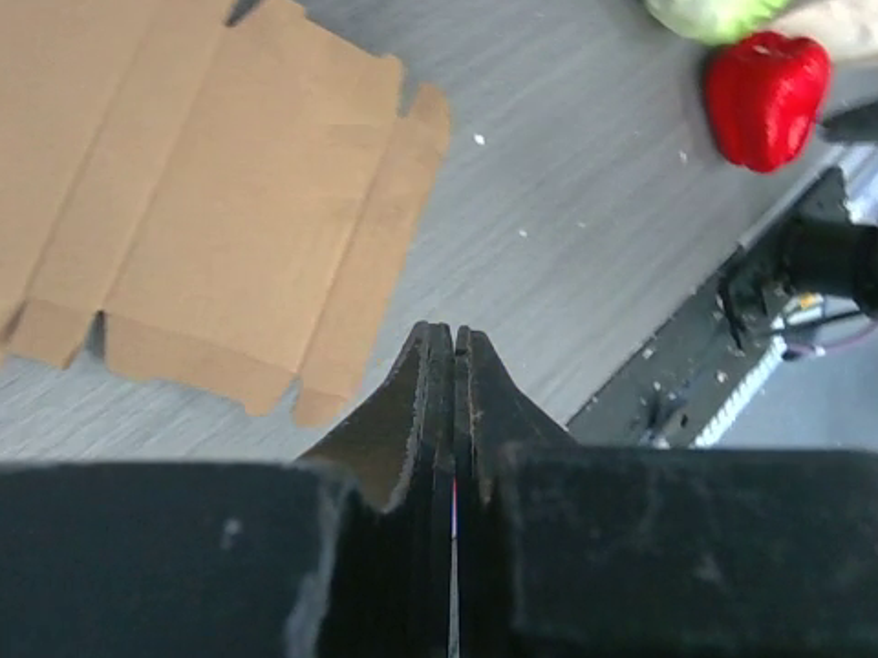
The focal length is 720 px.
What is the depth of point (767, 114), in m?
0.47
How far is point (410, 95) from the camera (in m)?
0.35
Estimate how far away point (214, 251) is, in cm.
30.1
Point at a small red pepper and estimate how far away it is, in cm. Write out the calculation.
Pixel: (765, 97)
Opposite edges: (737, 165), (781, 35)
Span in pixels = sqrt((781 - 737)**2 + (165 - 35)**2) = 137 px
True span ~ 9.3 cm
Depth = focal length * true span / span in pixels = 720 * 9.3 / 137 = 48.9 cm
